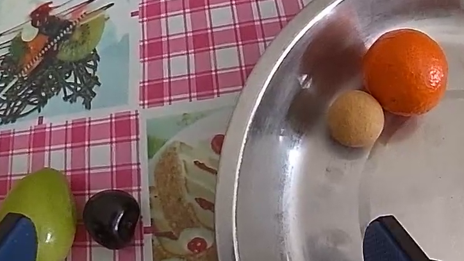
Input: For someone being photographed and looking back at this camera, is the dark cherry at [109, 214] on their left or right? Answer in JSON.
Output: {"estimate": "right"}
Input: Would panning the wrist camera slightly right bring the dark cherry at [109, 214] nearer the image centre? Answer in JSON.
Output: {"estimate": "no"}
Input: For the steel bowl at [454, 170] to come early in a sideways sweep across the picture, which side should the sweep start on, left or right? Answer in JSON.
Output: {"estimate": "right"}
